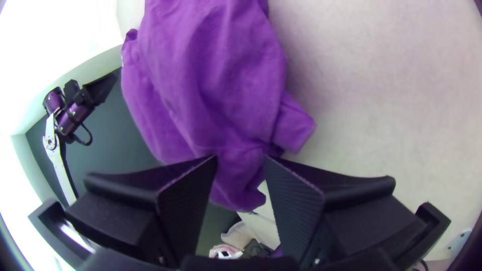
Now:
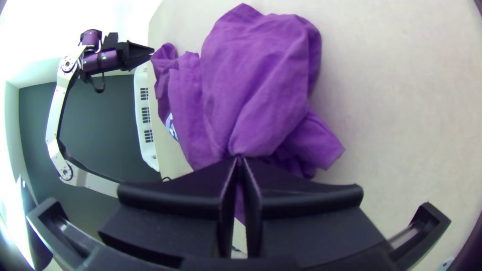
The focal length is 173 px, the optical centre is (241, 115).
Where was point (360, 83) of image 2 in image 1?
[327, 7]
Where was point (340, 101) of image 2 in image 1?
[305, 38]
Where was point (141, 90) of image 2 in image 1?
hidden
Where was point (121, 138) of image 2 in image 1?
[133, 128]
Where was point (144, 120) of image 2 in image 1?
hidden
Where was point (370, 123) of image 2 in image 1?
[355, 62]
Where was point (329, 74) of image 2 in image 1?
[280, 6]
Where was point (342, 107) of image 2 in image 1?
[310, 46]
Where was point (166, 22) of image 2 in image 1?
[126, 9]
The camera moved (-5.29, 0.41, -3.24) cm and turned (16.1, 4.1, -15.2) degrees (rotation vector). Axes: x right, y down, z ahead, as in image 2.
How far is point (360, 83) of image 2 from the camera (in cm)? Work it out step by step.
Match in image 1: (327, 7)
Lens distortion: too large to triangulate
Estimated depth ~ 13.2 cm
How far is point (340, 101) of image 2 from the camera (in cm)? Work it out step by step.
Match in image 1: (305, 38)
Lens distortion: too large to triangulate
Estimated depth ~ 15.0 cm
